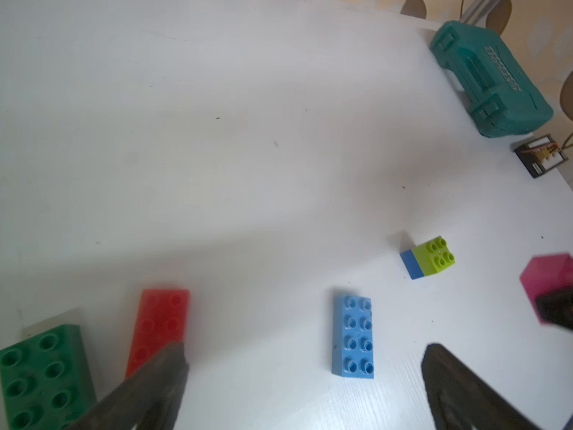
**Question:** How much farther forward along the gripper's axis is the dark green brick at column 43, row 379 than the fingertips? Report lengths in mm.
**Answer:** Approximately 26 mm.

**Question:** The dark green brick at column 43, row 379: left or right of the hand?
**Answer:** Left, no doubt.

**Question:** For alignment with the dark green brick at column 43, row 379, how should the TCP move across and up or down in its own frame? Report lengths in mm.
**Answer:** Move 154 mm left and 57 mm down.

